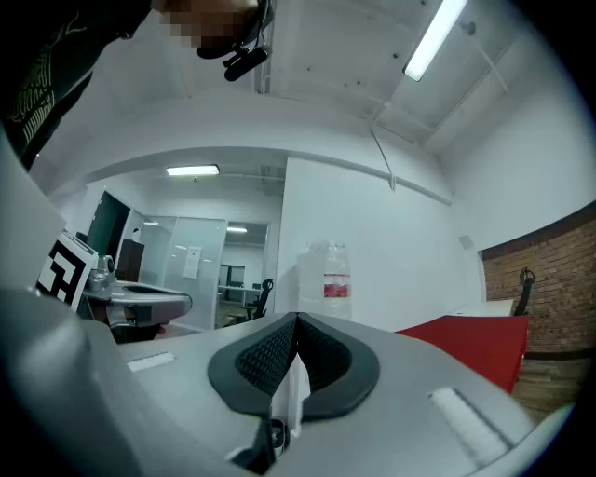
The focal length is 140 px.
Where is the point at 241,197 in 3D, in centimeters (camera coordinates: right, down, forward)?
(-116.4, -85.9, 267.4)

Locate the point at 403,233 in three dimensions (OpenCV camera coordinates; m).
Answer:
(0.834, -0.055, 0.970)

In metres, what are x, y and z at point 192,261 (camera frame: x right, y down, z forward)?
(-2.055, 0.406, 2.316)

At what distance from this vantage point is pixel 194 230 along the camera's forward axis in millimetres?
2441

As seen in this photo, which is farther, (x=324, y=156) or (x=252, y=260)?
(x=252, y=260)

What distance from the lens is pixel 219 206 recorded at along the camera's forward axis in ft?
8.419

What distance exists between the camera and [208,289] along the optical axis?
226.1 centimetres

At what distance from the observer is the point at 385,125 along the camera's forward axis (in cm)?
126.8

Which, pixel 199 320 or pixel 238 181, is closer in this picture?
pixel 199 320

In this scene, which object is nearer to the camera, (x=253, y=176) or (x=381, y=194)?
(x=381, y=194)

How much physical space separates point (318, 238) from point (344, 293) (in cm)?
38.9

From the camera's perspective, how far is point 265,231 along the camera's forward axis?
282.3cm

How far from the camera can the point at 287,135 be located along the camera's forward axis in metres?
0.992

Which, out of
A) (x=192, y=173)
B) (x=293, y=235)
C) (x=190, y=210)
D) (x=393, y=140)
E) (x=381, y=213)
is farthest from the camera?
(x=190, y=210)

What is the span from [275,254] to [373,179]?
194.8 cm

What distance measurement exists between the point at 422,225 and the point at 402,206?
27.0 centimetres

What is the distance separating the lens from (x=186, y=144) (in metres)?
0.844

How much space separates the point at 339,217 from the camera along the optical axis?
90.9 centimetres

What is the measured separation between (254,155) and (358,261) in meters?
1.095

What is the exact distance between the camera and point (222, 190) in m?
2.630

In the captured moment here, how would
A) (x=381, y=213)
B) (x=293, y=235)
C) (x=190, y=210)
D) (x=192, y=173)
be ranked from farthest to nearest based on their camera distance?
(x=190, y=210)
(x=192, y=173)
(x=381, y=213)
(x=293, y=235)

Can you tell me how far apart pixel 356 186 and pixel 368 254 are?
0.532m

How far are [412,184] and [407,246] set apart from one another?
676 mm
